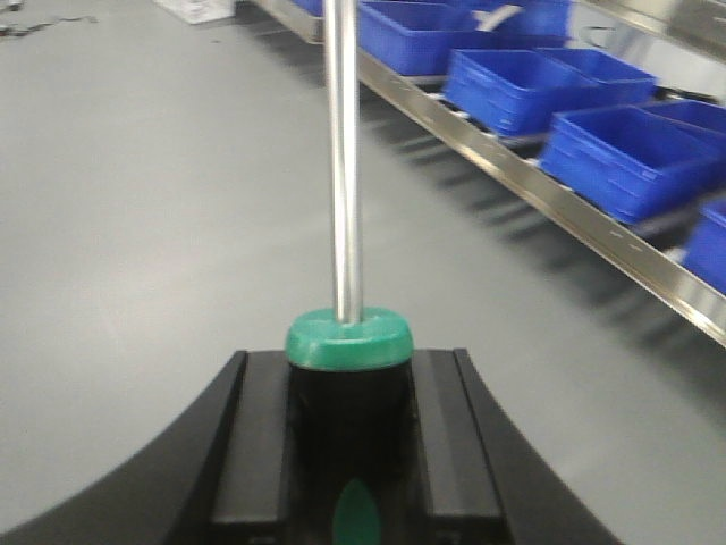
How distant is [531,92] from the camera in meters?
1.63

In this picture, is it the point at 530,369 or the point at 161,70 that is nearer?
the point at 530,369

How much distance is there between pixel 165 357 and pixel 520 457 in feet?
4.67

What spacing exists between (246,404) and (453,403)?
0.117 ft

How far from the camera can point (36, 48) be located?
8.453 feet

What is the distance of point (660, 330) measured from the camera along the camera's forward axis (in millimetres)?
1676

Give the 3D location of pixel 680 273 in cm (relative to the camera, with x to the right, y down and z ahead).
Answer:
(76.5, 5.7, 130.3)

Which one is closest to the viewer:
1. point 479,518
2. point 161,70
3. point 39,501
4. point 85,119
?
point 479,518

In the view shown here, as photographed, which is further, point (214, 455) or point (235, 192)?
point (235, 192)

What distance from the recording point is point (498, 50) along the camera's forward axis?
6.969 feet

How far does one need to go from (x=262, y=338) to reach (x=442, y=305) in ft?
1.75

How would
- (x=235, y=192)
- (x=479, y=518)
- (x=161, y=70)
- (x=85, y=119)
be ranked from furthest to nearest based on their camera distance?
(x=161, y=70) → (x=85, y=119) → (x=235, y=192) → (x=479, y=518)

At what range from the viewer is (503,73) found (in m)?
1.98

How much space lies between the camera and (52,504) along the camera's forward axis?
111.4 cm

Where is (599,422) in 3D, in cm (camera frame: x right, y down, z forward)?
(62.6, 43.7, 140.9)

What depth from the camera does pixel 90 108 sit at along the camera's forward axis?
222.9 centimetres

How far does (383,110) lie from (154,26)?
4.375 ft

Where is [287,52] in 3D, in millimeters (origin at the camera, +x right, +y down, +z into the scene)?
(-311, -988, 2836)

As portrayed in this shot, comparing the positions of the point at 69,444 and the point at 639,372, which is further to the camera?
the point at 639,372

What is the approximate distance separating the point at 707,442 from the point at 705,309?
1.245 ft

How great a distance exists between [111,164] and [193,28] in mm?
1286

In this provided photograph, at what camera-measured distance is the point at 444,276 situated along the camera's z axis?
172.8cm

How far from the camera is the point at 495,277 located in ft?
5.74
